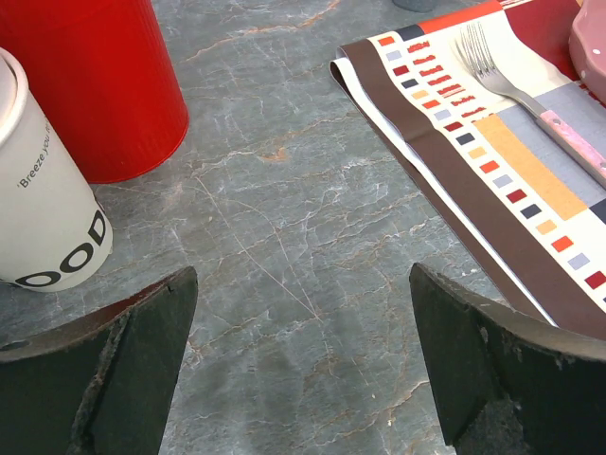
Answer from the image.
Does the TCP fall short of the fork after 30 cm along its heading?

No

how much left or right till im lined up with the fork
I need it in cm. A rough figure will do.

15 cm to the right, more or less.

